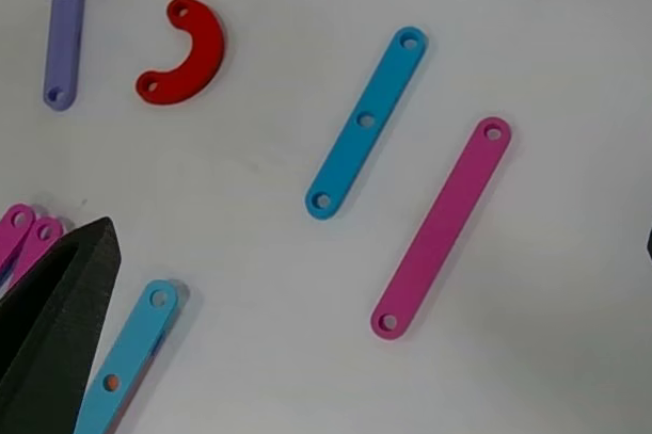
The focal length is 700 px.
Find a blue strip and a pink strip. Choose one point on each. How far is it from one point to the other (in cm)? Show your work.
Blue strip: at (348, 156), depth ≈ 37.3 cm
Pink strip: at (442, 225), depth ≈ 35.4 cm
Gap in the image plane ≈ 6.1 cm
Depth gap = 37.3 − 35.4 = 1.9 cm
Straight-line distance = √(gap in the image plane² + depth gap²) = √(6.1² + 1.9²) = 6.4 cm
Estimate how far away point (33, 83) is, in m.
0.43
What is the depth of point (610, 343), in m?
0.33
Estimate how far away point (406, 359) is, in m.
0.35
